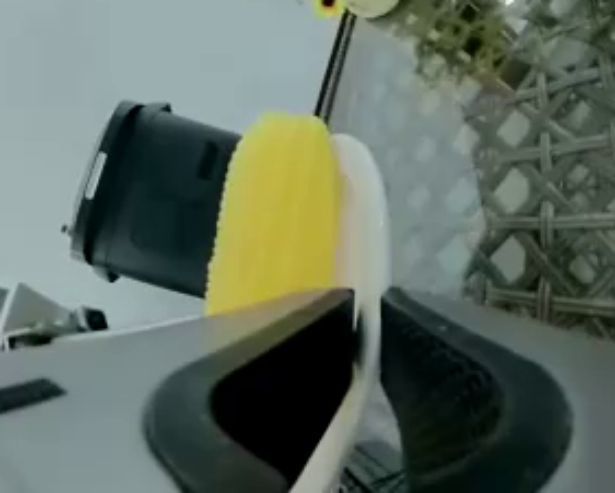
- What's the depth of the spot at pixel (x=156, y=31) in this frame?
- 1519 mm.
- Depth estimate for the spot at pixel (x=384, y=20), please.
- 329 mm.
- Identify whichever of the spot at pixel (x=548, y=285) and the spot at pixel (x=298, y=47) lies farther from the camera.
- The spot at pixel (x=298, y=47).
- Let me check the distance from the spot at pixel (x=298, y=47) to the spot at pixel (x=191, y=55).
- 678 mm.
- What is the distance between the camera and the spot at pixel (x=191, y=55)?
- 1611 mm.
